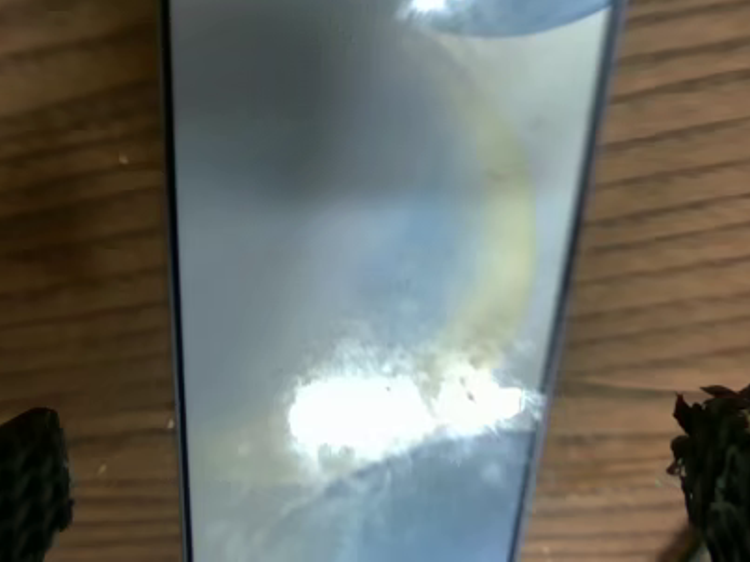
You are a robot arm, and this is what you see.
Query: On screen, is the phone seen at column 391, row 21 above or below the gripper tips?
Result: above
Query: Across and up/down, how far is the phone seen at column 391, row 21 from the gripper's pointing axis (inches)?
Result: 0.2 inches to the right / 2.3 inches up
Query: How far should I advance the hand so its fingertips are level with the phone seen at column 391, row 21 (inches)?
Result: approximately 1.3 inches
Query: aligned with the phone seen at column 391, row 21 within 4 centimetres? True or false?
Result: false
